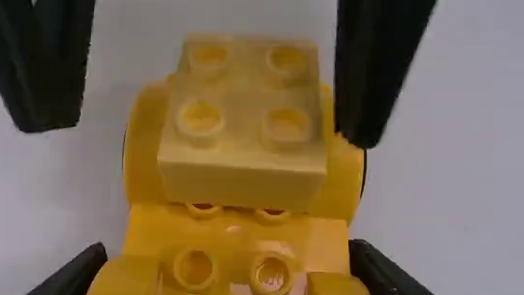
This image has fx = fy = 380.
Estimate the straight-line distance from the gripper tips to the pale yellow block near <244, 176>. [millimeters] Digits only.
38
